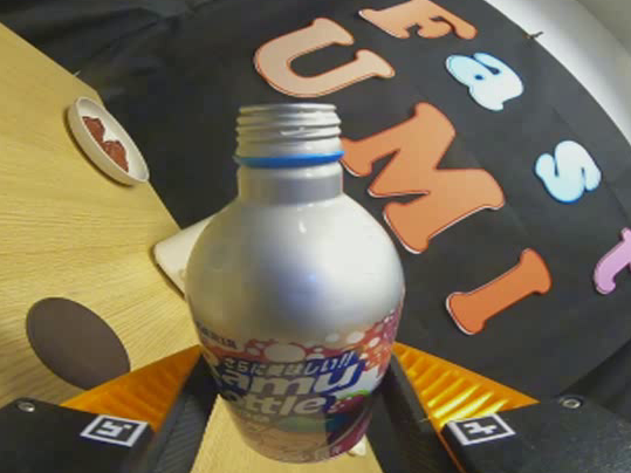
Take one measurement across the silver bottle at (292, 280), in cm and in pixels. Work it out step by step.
Real span: about 6.1 cm
Opposite edges: (191, 309), (396, 252)
Apparent span = sqrt((396 - 191)^2 + (309 - 252)^2) = 213 px
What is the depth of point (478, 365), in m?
0.766
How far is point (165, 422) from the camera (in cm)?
8.7
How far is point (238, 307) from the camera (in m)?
0.095
